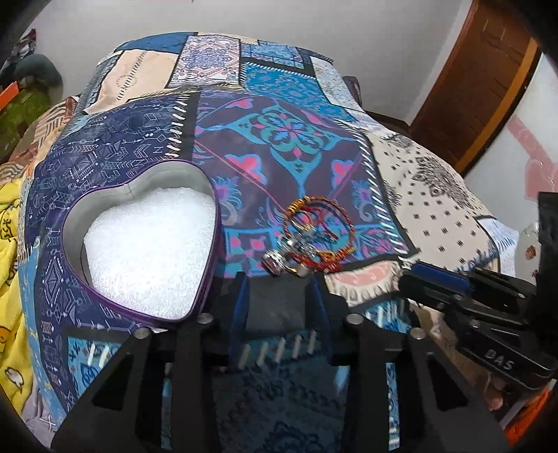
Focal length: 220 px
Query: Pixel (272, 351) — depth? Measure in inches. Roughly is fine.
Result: 4 inches
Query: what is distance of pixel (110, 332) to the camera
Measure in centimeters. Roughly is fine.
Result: 8 centimeters
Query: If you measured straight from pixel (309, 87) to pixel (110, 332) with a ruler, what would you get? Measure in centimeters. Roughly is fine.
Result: 62 centimeters
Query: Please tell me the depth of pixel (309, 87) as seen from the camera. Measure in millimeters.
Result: 488 millimeters
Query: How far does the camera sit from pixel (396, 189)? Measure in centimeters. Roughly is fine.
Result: 22 centimeters
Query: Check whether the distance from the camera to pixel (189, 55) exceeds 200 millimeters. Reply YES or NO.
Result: YES
